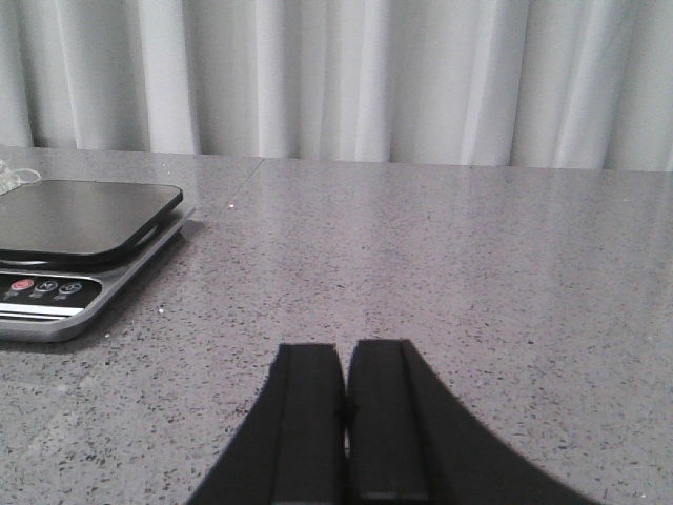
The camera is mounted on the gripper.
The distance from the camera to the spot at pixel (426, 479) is 3 in.
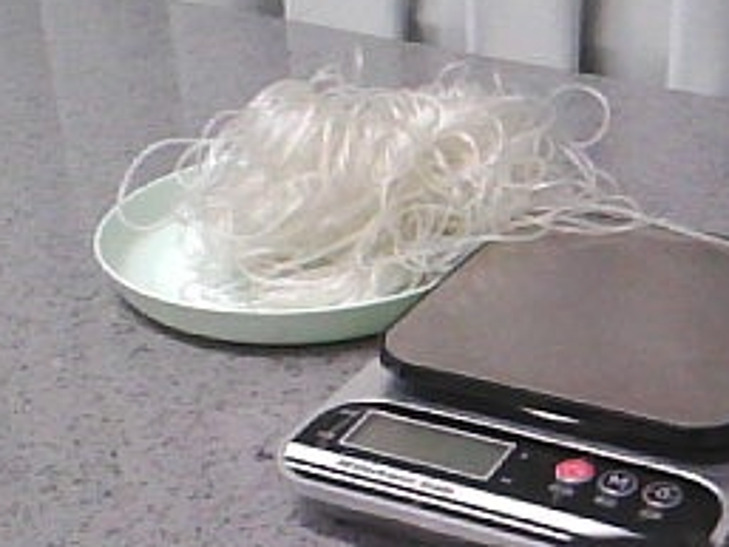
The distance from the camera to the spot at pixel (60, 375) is 22 in.
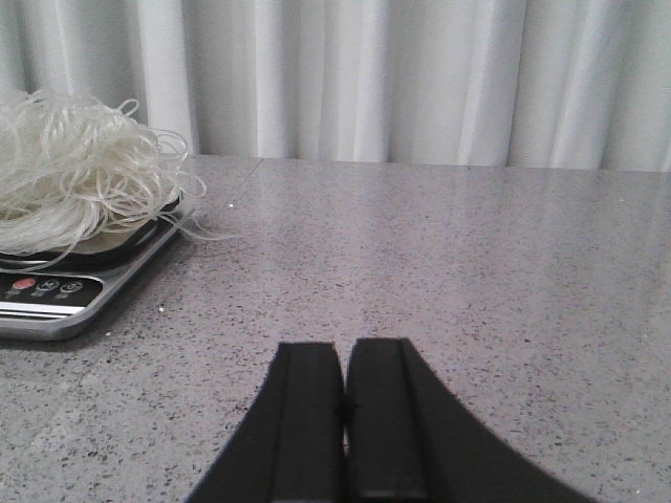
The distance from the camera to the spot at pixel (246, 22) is 27 in.
